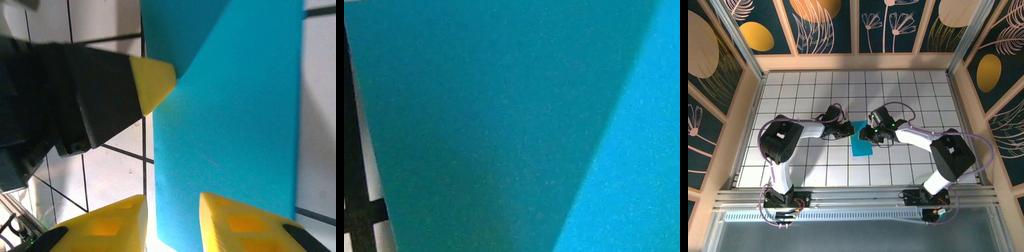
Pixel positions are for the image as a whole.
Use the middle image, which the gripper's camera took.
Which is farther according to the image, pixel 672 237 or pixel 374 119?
pixel 672 237

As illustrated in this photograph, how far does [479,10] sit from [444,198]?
1.33 inches

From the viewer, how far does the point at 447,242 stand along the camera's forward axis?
7.9cm

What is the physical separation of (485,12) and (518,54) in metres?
0.01

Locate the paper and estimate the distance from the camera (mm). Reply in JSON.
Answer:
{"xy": [525, 121], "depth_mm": 88}

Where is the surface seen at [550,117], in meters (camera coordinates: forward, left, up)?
(0.092, -0.008, 0.002)

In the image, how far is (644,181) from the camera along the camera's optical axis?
12.0 centimetres

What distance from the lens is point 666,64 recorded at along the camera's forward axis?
11.7 centimetres

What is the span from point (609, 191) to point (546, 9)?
49mm

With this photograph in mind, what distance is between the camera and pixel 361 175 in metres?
0.07

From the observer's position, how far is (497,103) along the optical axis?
83 millimetres

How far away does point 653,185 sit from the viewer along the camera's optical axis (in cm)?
12.3

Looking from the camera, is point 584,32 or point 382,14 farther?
point 584,32

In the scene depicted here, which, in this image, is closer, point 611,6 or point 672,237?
point 611,6

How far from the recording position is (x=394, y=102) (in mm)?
69

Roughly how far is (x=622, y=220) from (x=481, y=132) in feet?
0.18

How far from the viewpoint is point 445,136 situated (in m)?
0.08

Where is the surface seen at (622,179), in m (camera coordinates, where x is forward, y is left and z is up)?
(0.113, -0.029, -0.014)
